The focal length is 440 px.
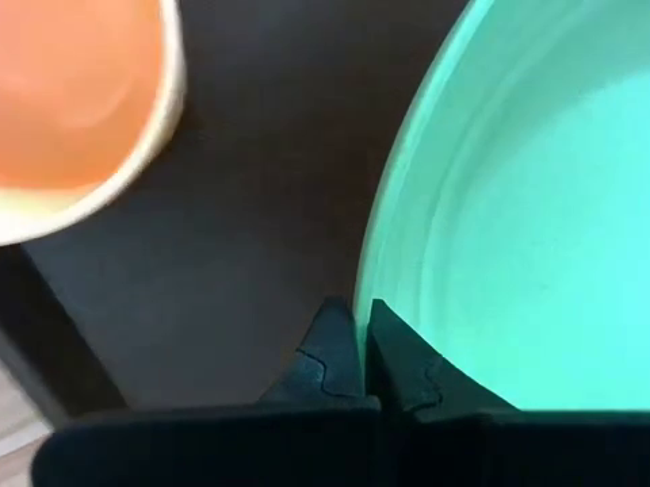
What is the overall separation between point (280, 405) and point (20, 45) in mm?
176

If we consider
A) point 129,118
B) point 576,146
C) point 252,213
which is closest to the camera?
point 576,146

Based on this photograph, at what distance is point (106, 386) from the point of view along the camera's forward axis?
0.196 metres

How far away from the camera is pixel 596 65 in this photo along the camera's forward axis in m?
0.142

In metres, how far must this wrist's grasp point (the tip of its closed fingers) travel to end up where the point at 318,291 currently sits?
0.103

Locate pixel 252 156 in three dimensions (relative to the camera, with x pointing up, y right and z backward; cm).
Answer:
(3.7, -3.1, -18.7)

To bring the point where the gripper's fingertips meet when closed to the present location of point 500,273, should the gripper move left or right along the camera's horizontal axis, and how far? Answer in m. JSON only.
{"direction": "right", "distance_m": 0.051}

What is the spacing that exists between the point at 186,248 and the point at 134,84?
0.068 metres

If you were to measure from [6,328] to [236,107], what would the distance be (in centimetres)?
12.3

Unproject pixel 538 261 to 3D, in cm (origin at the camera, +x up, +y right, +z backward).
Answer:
(-0.7, 7.7, -15.7)

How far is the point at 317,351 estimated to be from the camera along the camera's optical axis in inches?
3.01

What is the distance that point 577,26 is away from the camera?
0.133 metres

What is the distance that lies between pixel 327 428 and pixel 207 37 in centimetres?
17.1

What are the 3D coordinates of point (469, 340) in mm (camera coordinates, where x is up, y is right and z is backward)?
(-35, 52, -156)

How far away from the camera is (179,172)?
0.596ft

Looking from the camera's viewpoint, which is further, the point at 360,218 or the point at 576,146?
the point at 360,218

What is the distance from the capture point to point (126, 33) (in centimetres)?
16.2

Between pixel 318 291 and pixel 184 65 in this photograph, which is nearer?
pixel 184 65

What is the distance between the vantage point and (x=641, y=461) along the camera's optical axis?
0.035m

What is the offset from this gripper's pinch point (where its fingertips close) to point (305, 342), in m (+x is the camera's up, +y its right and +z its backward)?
(0.002, -0.014, 0.029)

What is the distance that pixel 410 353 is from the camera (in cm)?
7.6

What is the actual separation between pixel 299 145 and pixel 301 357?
0.435 feet

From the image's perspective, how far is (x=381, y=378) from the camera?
78mm

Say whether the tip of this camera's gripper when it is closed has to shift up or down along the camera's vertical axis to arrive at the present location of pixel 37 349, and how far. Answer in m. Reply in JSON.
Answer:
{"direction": "down", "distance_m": 0.022}

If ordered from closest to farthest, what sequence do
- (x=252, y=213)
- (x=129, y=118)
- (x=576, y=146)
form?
(x=576, y=146)
(x=129, y=118)
(x=252, y=213)

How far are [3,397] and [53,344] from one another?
40 millimetres
